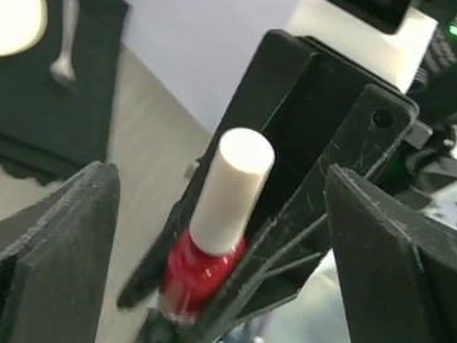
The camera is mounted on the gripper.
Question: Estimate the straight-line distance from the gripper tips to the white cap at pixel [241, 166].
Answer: 1.7 centimeters

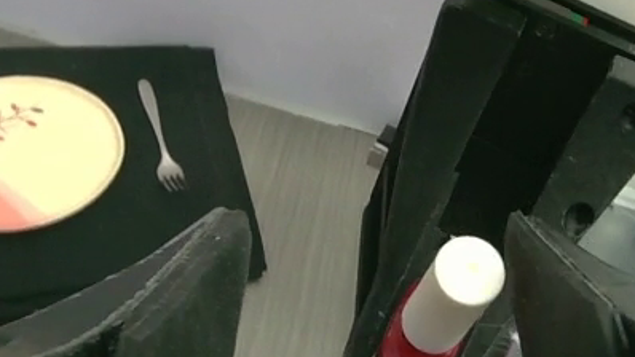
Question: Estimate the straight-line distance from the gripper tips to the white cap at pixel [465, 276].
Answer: 3.1 centimeters

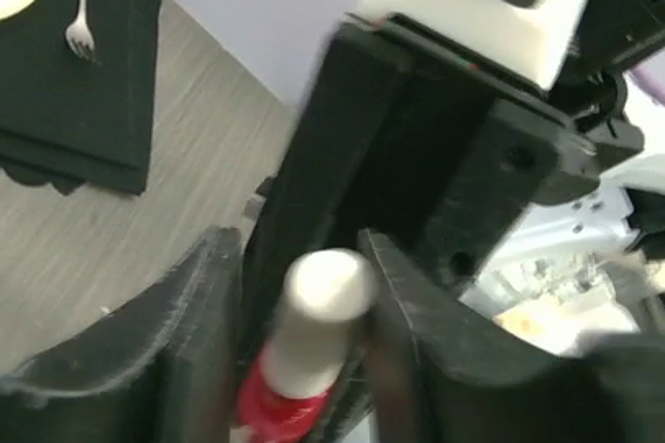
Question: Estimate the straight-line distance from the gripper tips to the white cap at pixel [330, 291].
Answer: 3.2 centimeters

